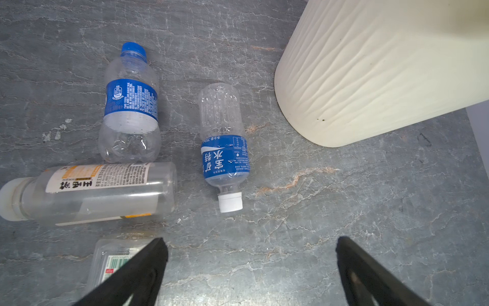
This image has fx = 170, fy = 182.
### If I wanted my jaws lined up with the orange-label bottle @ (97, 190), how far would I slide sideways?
left: 14.8 centimetres

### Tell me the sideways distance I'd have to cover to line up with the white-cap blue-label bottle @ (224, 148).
left: 2.6 centimetres

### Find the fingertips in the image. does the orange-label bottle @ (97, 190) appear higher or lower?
higher

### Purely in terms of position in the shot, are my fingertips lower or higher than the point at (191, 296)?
higher

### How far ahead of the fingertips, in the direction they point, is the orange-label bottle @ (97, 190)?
7.6 centimetres

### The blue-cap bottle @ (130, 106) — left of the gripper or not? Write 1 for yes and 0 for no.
1

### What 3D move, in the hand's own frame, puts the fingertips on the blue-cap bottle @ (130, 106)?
left: 13.3 centimetres; up: 4.1 centimetres; forward: 13.9 centimetres

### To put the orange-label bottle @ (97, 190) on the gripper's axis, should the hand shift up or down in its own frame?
down

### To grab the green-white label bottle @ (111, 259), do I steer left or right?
left

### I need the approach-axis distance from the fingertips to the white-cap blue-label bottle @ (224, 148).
13.1 centimetres

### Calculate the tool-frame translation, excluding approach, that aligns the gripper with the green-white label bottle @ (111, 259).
left: 12.5 centimetres; down: 6.8 centimetres

